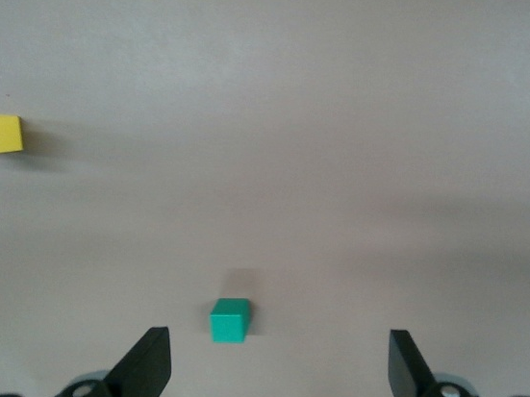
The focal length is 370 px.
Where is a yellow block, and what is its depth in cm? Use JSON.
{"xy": [9, 133], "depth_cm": 52.5}
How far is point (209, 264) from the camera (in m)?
0.59
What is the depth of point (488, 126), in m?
0.52
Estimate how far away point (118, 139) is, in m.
0.54
